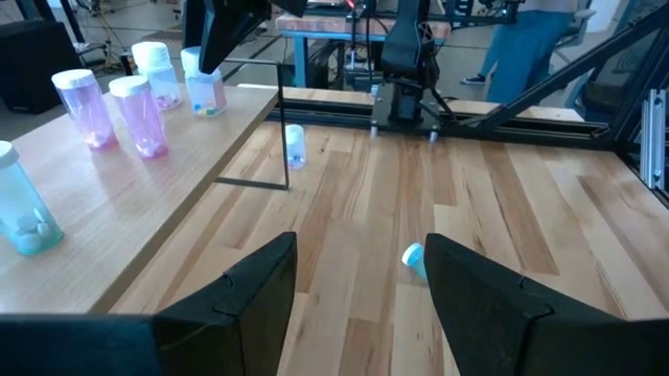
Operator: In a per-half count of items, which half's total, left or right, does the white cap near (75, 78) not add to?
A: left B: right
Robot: B
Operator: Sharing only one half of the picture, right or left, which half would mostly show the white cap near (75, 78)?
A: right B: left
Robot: B
